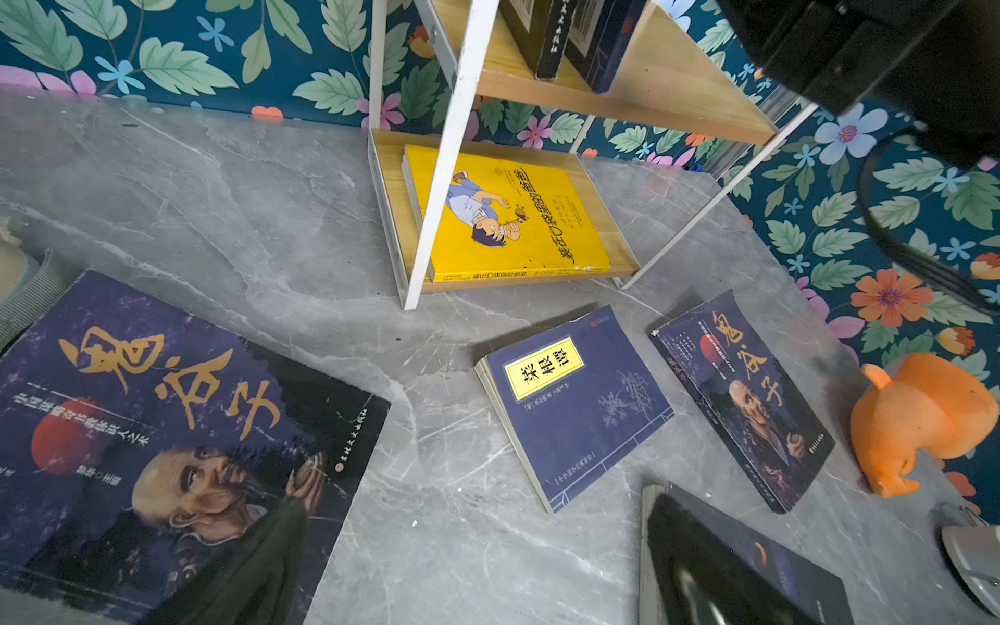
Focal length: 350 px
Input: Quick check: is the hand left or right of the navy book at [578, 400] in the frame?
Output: left
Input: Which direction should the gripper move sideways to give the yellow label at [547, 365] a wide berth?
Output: left
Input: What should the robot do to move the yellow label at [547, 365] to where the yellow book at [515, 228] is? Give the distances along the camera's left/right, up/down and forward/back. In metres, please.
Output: 0.027 meters to the left, 0.130 meters up and 0.030 meters forward
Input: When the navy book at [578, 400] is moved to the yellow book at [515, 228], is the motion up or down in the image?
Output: up
